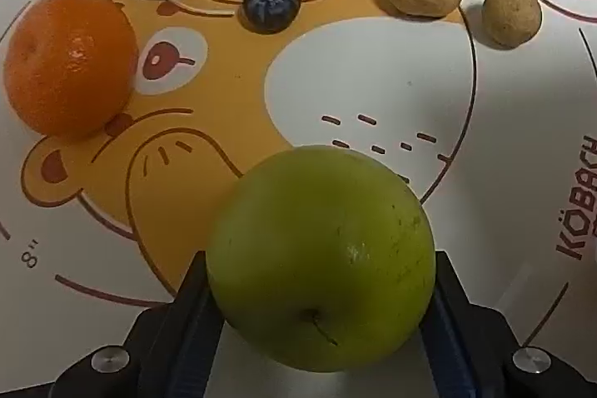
Standing equally far from each, which of the green apple or the blueberry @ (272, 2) would call for the longer focal length to fill the shot?
the blueberry
Would a positive result for the width of the green apple minus the width of the blueberry indicate a calculation mistake?
no
Which would a tape measure from the camera show a bigger reading for, the blueberry or the green apple?
the blueberry
To touch the blueberry, would the camera have to travel farther than the green apple is from it?
yes
